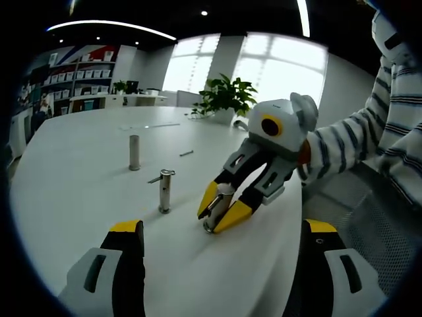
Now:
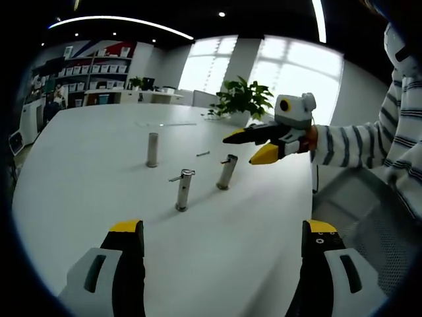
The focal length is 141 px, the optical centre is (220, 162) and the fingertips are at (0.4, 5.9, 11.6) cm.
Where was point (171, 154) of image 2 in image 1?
[154, 155]
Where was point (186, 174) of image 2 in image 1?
[165, 175]
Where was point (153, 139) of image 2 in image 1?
[133, 141]
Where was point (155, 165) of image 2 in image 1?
[138, 168]
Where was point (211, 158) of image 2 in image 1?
[195, 157]
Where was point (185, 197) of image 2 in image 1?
[167, 198]
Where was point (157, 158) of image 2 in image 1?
[139, 161]
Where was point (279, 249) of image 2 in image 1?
[278, 246]
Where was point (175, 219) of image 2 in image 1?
[159, 221]
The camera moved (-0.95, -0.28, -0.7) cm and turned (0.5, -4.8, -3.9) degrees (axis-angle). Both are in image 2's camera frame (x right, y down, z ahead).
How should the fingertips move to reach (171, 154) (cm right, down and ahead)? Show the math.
In image 1: (154, 155)
Lens distortion: small
Without the rotation = (154, 155) rotated by (-0.5, 4.8, 3.9) degrees = (168, 153)
Shift in x = 168 - 171 = -3 px, too small to triangulate
Estimated depth ≈ 32.3 cm
Right of the camera ≈ -11.8 cm
Down from the camera ≈ -1.9 cm
Offset = (right, down, depth) - fingertips = (-11.8, -1.9, 32.3) - (0.4, 5.9, 11.6) = (-12.2, -7.8, 20.7) cm
Between the fingers? no
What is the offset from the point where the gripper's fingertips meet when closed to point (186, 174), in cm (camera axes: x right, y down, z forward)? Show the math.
In image 1: (165, 175)
Lens distortion: small
Without the rotation = (165, 175) rotated by (-0.5, 4.8, 3.9) degrees = (177, 173)
Shift in x = 177 - 186 = -9 px, too small to triangulate
Estimated depth ≈ 16.0 cm
Right of the camera = (x - centre x) · depth / focal length = (186 - 220) · 16.0 / 141 = -3.9 cm
Down from the camera = (y - centre y) · depth / focal length = (174 - 162) · 16.0 / 141 = 1.4 cm
Offset = (right, down, depth) - fingertips = (-3.9, 1.4, 16.0) - (0.4, 5.9, 11.6) = (-4.3, -4.5, 4.4) cm
Between the fingers? no
